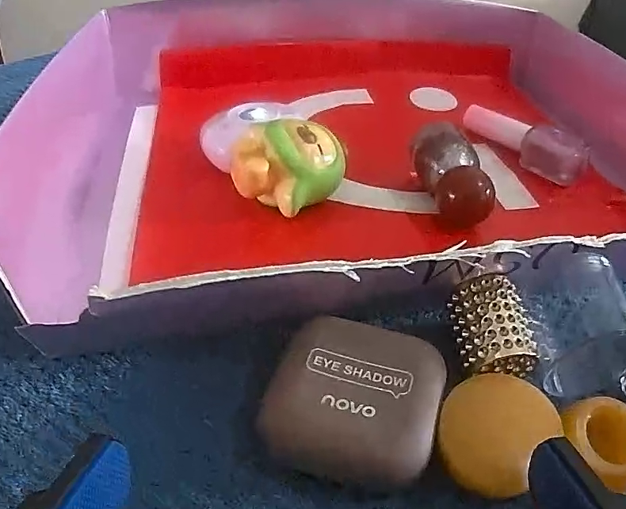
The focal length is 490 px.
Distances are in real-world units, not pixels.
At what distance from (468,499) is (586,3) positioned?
1.726 meters

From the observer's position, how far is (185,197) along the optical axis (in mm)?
220

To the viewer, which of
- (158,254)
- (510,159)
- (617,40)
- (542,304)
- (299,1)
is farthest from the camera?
(617,40)

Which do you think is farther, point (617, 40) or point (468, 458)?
point (617, 40)

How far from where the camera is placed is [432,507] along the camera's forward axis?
119 millimetres

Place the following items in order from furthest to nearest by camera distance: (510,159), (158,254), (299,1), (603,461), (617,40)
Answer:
1. (617,40)
2. (299,1)
3. (510,159)
4. (158,254)
5. (603,461)

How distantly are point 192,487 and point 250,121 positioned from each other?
168 millimetres

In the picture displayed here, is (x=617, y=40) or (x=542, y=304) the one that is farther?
(x=617, y=40)

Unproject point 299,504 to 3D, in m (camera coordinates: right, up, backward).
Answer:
(-0.004, -0.067, -0.120)

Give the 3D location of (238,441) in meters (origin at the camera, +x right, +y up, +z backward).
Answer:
(-0.022, -0.054, -0.134)

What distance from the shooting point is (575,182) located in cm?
24.8

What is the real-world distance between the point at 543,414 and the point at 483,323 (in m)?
0.035

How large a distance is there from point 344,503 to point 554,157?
20.9cm

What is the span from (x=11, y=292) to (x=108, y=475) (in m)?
0.069

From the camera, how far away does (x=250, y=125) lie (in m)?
0.216

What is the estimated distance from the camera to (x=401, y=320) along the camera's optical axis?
0.165 m

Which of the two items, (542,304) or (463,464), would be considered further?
(542,304)

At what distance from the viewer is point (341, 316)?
158 mm

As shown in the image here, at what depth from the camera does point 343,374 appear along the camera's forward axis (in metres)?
0.132

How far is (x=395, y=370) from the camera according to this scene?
13.4cm

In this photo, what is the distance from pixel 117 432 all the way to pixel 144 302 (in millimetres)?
43

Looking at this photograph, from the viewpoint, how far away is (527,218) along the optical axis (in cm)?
22.2

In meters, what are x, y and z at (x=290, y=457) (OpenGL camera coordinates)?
(-0.006, -0.053, -0.121)
